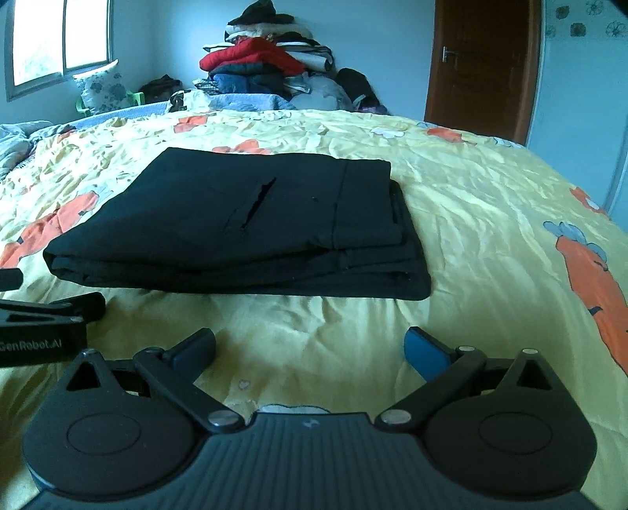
Could you tell me how far apart the point at column 487, row 301 and the point at column 260, row 332 really are? In millimetres, please.

144 mm

Would you say the point at column 439, row 256 sits under 300 mm away from the camera? Write 1 for yes and 0 for no.

1

Tell me how far into the scene the point at column 125, row 352 sits, measured from the camera. In millimetres, please.

134 mm

Work out how far the point at column 260, row 332 is from the camera's viewpoint. In millimetres, please.

150 mm

How much farther from the viewer is the point at column 526, row 120 than the point at column 123, row 138? In millimetres, please.

487 mm

Could you estimate how far the point at column 487, row 301 is from the camera? In millimetres, please.

167 mm

